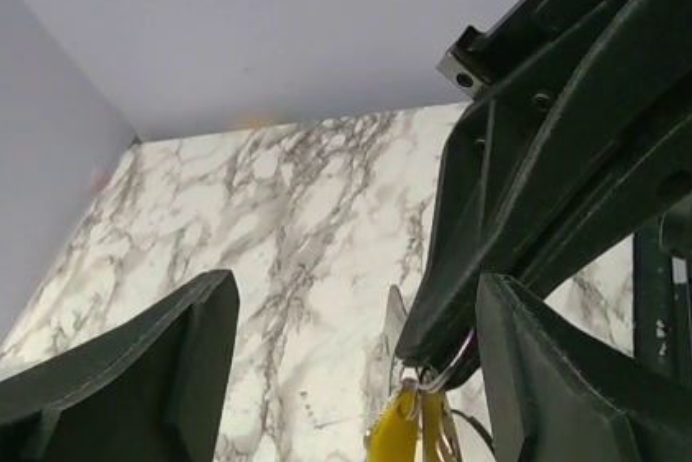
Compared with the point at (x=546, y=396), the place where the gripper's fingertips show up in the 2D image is higher.
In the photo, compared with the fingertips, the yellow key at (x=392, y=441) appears lower.
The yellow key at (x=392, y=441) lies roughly 0.056 m from the fingertips.
